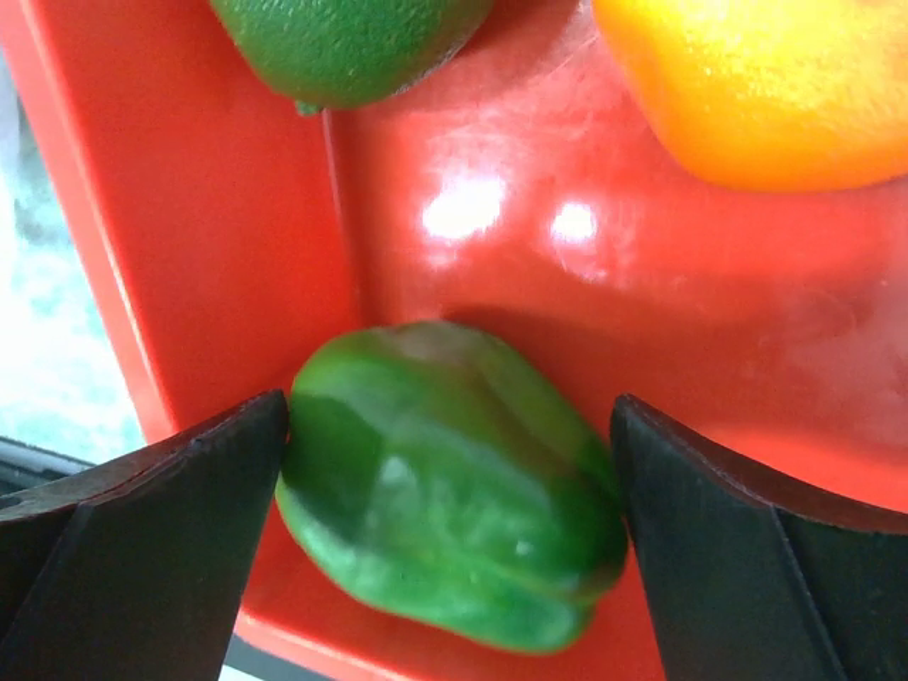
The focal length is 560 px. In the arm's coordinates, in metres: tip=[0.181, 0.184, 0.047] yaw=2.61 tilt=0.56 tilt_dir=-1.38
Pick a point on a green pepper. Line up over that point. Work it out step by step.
Green pepper: pixel (449, 490)
Where the gripper would land: (445, 406)
Gap right in the picture ≈ 0.016 m
Gap up in the picture ≈ 0.002 m
Picture right, in the arm's axes = (cos(yaw), sin(yaw)) = (cos(2.61), sin(2.61)) = (-0.862, 0.507)
Picture up, in the arm's axes = (-sin(yaw), cos(yaw)) = (-0.507, -0.862)
Move = gap right × picture right + gap up × picture up = 0.016 × (-0.862, 0.507) + 0.002 × (-0.507, -0.862) = (-0.015, 0.006) m
New position = tip + move = (0.181, 0.184) + (-0.015, 0.006) = (0.166, 0.190) m
Distance to move = √((-0.015)² + 0.006²) = 0.016 m
Lined up before moving (within 0.02 m)? 0.016 < 0.02, so yes
